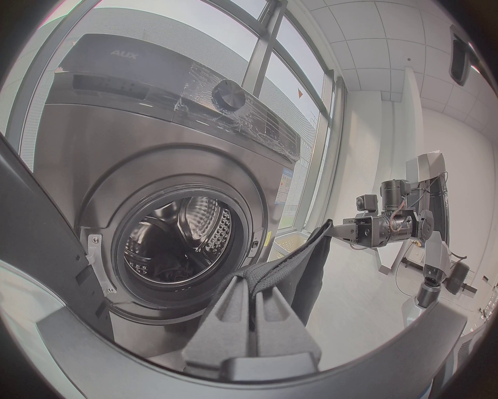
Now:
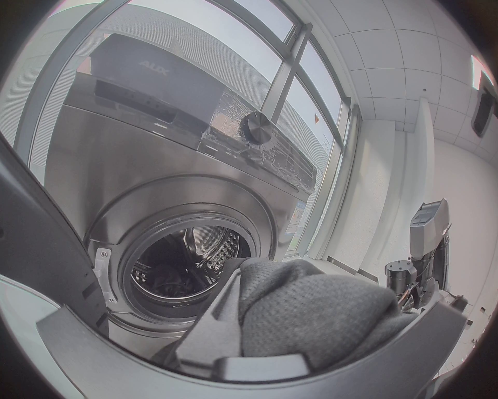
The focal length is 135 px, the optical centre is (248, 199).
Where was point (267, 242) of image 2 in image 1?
[258, 213]
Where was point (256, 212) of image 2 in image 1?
[241, 180]
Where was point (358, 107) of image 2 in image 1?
[341, 79]
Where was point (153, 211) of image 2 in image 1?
[138, 186]
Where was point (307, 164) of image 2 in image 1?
[289, 131]
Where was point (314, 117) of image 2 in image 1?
[297, 91]
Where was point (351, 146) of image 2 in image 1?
[338, 118]
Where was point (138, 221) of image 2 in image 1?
[124, 199]
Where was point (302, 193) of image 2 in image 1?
[287, 159]
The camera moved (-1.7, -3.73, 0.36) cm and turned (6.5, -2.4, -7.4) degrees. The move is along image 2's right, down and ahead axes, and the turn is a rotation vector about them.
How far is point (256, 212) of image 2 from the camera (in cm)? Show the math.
Match in image 1: (241, 180)
Lens distortion: small
With the camera's turn undone = (241, 180) rotated by (-6.5, 2.4, 7.4) degrees = (248, 195)
Shift in y = 195 - 212 = -17 px
Pixels from centre = 195 - 199 = -4 px
Depth = (focal length * move down - pixels from centre * move ahead) / shift = (135 * (-3.73) - (-4) * 0.36) / (-17) = (-503.55 - (-1.44)) / (-17) = -502.11 / (-17) = 29.5 cm
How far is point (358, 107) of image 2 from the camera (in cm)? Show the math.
Match in image 1: (341, 79)
Lens distortion: too large to triangulate
Depth ≈ 179.2 cm
